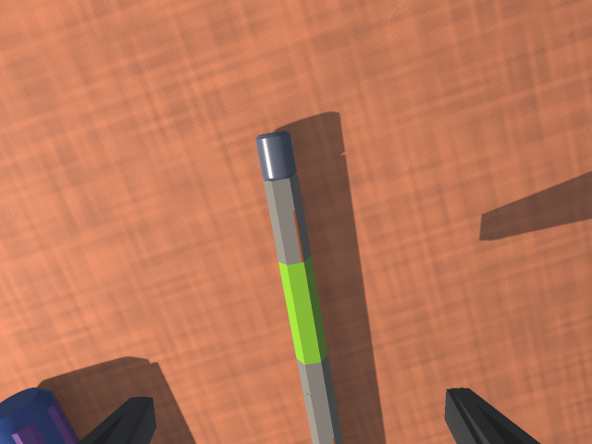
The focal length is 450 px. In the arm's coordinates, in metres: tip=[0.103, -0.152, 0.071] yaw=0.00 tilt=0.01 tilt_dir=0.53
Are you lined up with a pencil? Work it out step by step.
Pencil: pixel (299, 283)
Where the gripper would land: (296, 320)
Gap right in the picture ≈ 0.002 m
Gap up in the picture ≈ 0.013 m
Picture right, in the arm's axes = (cos(yaw), sin(yaw)) = (cos(0.00), sin(0.00)) = (1.000, 0.000)
Picture up, in the arm's axes = (-sin(yaw), cos(yaw)) = (0.000, 1.000)
Move = gap right × picture right + gap up × picture up = 0.002 × (1.000, 0.000) + 0.013 × (0.000, 1.000) = (0.002, 0.013) m
Target = tip + move = (0.103, -0.152) + (0.002, 0.013) = (0.105, -0.139) m
Length of the move = √(0.002² + 0.013²) = 0.013 m
Lined up (within 0.02 m)? 0.013 < 0.02, so yes
